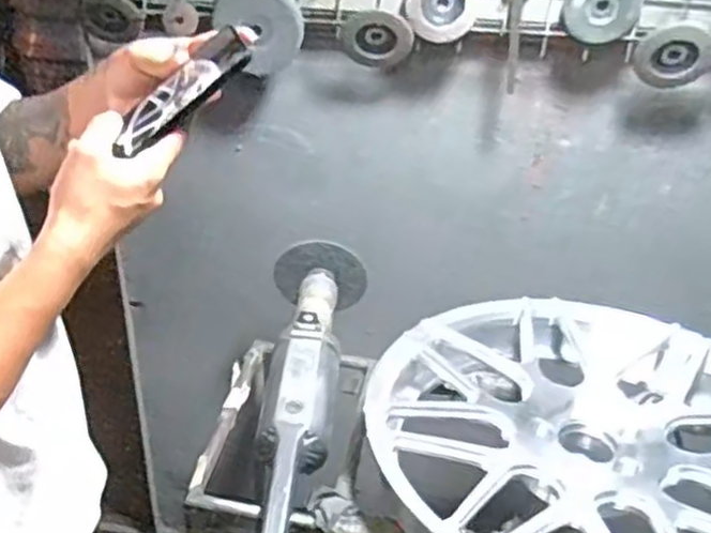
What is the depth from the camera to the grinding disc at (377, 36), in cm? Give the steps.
Edges: (339, 38), (414, 38)
Actual size across the view ≈ 9.9 cm
Apparent size = 414 − 339 = 75 px
Focal length ≈ 790 px
Distance from the camera = focal length × actual size ÷ apparent size = 790 × 9.9 ÷ 75 = 104.3 cm
